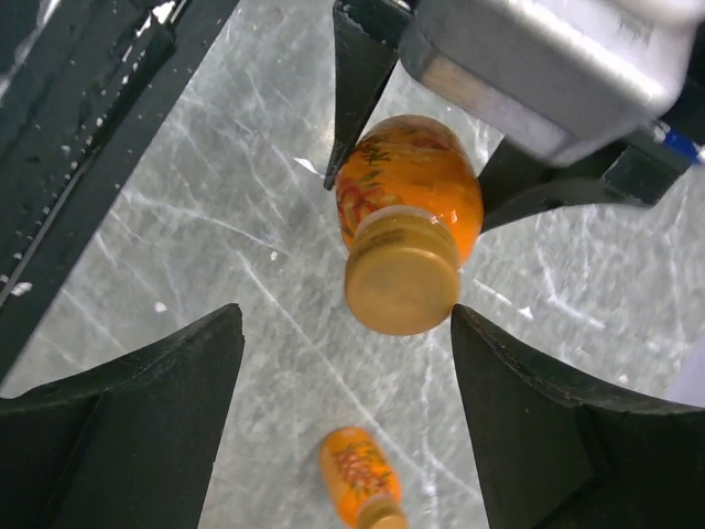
The answer for where the cap at (402, 281) is vertically in the image relative to the bottle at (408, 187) is down.
Compared with the cap at (402, 281), the jaws are further to the left in the image.
With respect to the bottle, the fingertips show up on the left side of the frame.
